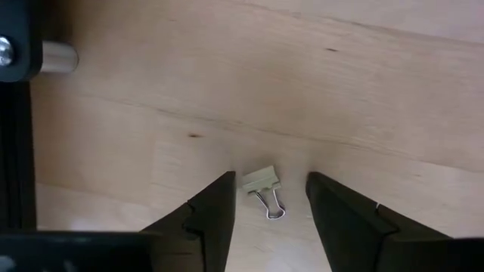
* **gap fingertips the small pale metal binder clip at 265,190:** 4mm.
